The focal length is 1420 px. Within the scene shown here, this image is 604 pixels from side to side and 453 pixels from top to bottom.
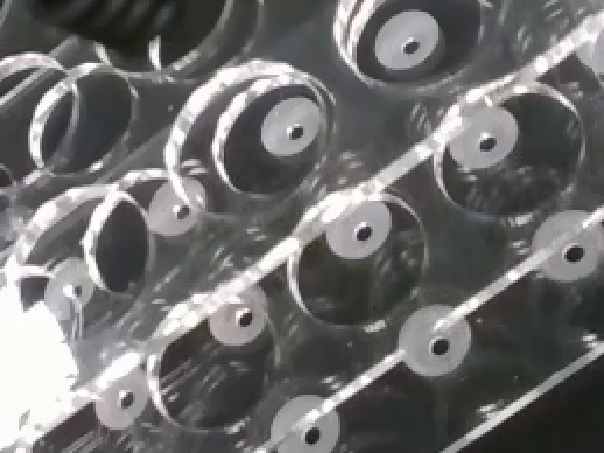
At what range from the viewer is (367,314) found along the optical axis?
0.224 m

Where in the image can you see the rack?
(138, 391)

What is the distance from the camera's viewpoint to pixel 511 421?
207mm

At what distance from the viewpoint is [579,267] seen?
21.3 cm

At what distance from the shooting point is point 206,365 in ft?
0.760

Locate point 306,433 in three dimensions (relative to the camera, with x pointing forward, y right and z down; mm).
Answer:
(219, 1, 32)

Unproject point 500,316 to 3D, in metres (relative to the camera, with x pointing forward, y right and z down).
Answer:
(0.215, 0.029, 0.013)

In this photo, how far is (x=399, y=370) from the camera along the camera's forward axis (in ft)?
0.714

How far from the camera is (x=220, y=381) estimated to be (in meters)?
0.230

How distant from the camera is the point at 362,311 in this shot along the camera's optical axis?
22.5cm

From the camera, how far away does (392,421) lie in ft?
0.704
